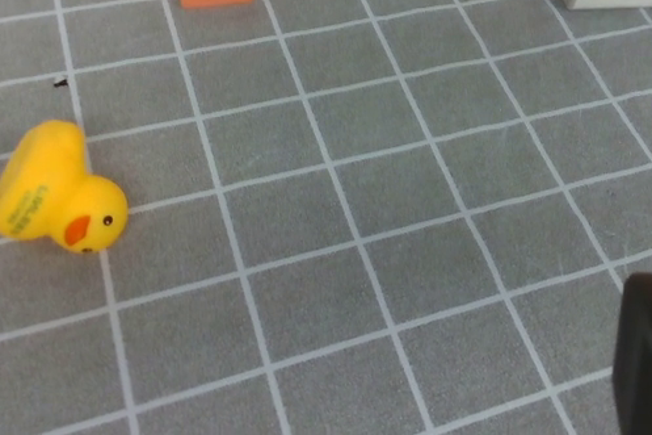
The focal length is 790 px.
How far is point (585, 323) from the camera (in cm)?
31.9
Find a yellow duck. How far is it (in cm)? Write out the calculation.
Pixel: (46, 195)
Edges: (52, 239), (77, 127)
Span in the image = sqrt((77 - 52)^2 + (239 - 127)^2) = 115 px
Physical span: about 4.2 cm
Distance = focal length * physical span / span in the image = 790 * 4.2 / 115 = 28.9 cm
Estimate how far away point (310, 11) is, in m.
0.406
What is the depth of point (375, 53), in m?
0.393
